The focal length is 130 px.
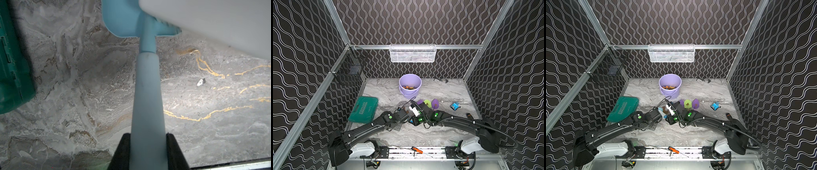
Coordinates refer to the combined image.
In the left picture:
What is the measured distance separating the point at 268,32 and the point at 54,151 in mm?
345

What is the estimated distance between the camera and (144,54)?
0.308 ft

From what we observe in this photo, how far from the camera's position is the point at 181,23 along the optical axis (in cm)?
7.7

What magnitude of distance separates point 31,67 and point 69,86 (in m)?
0.076

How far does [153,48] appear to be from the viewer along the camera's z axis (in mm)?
95

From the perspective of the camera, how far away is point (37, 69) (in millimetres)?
252

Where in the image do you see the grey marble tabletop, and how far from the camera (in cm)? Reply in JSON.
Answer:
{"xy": [231, 130], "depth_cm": 18.5}

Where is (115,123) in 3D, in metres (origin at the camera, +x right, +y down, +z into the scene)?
(-0.031, 0.057, 0.235)

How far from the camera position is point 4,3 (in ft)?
0.723

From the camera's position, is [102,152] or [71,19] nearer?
[71,19]

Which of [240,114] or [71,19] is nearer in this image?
[240,114]

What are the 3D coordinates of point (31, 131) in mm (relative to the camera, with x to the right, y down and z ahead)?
(-193, 80, 291)

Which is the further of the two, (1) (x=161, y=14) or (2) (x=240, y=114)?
(2) (x=240, y=114)

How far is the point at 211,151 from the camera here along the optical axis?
20.1cm

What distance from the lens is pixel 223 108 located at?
18.0 centimetres

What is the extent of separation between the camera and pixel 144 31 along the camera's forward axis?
9.8 cm

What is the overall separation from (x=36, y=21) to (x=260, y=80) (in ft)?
1.139
